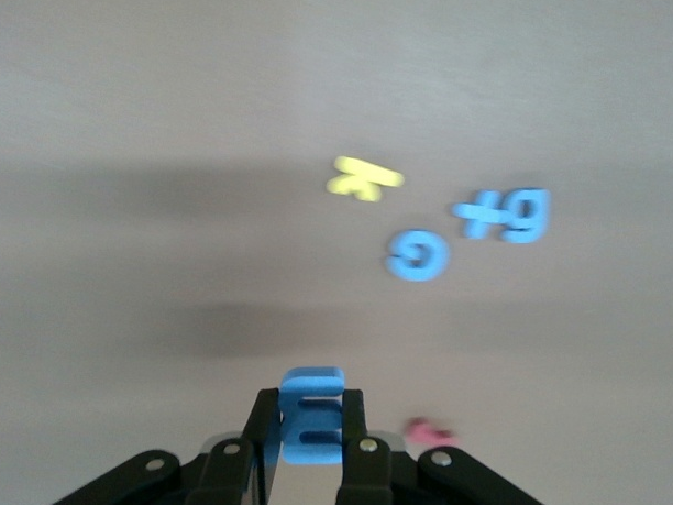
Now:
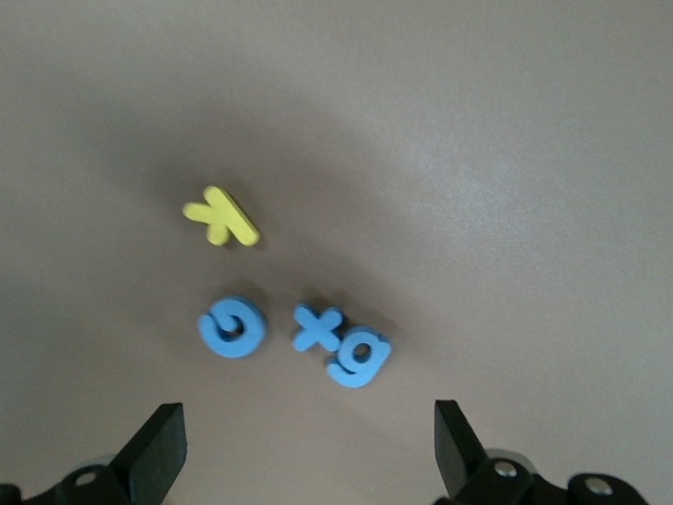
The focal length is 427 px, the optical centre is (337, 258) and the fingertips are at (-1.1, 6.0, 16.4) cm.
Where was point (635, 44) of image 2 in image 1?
out of view
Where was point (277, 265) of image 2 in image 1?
[423, 189]
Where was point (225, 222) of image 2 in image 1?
[369, 177]
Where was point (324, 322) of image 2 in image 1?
[485, 204]
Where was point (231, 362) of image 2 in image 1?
[429, 282]
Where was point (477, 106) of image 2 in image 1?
out of view
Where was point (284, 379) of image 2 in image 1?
[477, 268]
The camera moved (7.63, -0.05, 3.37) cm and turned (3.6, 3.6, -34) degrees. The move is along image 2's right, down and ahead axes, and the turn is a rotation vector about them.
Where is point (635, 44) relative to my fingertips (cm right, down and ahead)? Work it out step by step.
Match in image 1: out of view, so can't triangulate
Estimated depth: about 18.9 cm
Right of the camera: about 13.3 cm
Down from the camera: about -9.6 cm
From the fingertips = (right, down, depth) - fingertips = (13.3, -9.6, 18.9) - (-1.1, 6.0, 16.4) = (14.4, -15.6, 2.5) cm
Is that point where the fingertips would close? no
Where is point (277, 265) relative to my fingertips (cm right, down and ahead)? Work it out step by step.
Match in image 1: (423, 189)
Lens distortion: small
Without the rotation = (423, 189) rotated by (-3.6, -3.6, 34) degrees = (412, 266)
Disparity in x = 412 - 277 = 135 px
Pixels from centre = 412 - 337 = 75 px
Depth = (focal length * move right - pixels from centre * move ahead) / disparity = (427 * 7.63 - 75 * 3.37) / 135 = (3258.01 - 252.75) / 135 = 3005.26 / 135 = 22.3 cm
Right of the camera = (x - centre x) * depth / focal length = (277 - 337) * 22.3 / 427 = -3.1 cm
Down from the camera = (y - centre y) * depth / focal length = (265 - 258) * 22.3 / 427 = 0.4 cm
From the fingertips = (right, down, depth) - fingertips = (-3.1, 0.4, 22.3) - (-1.1, 6.0, 16.4) = (-2.0, -5.6, 5.9) cm
Is that point where the fingertips would close? no
